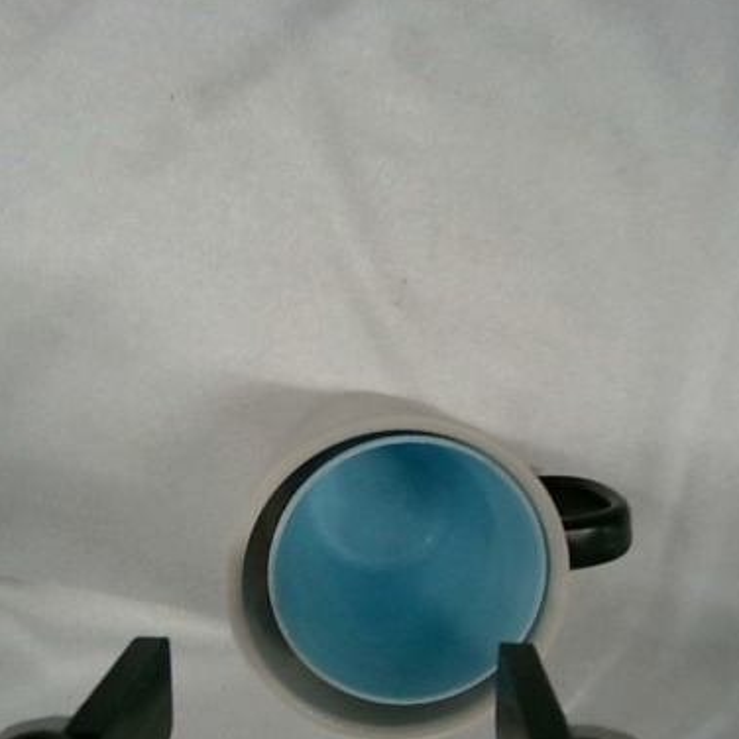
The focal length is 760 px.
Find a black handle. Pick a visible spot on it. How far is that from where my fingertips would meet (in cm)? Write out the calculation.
Where the fingertips would meet: pixel (333, 693), depth ~ 16.4 cm
Black handle: pixel (596, 515), depth ~ 26.1 cm
Forward = object depth - fingertip depth = 26.1 - 16.4 = 9.7 cm
Right of the fingertips ~ 8.4 cm
Down from the fingertips ~ -2.4 cm
Straight-line distance = sqrt(forward**2 + right**2 + down**2) = sqrt(9.7**2 + 8.4**2 + (-2.4)**2) = 13.1 cm
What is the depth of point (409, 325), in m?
0.285
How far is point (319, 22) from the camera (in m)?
0.269
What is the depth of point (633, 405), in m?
0.297
